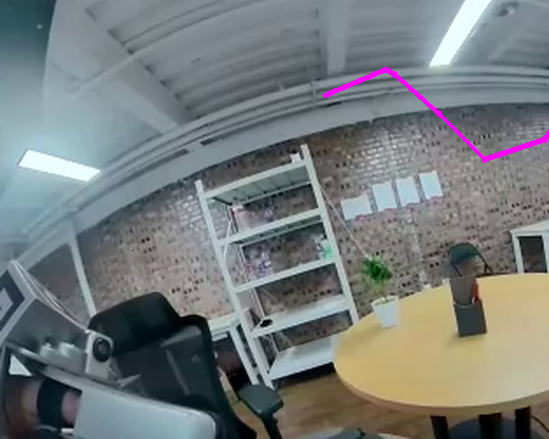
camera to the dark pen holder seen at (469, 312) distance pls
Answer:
0.53 m.
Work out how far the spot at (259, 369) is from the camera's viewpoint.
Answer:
2.09 m.
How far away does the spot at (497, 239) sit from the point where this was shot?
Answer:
2.29 m.
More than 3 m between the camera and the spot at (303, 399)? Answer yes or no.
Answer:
No.
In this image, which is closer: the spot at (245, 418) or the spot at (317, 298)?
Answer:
The spot at (245, 418).
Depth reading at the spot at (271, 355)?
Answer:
2.66 m.
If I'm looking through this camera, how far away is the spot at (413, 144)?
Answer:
2.66 m.
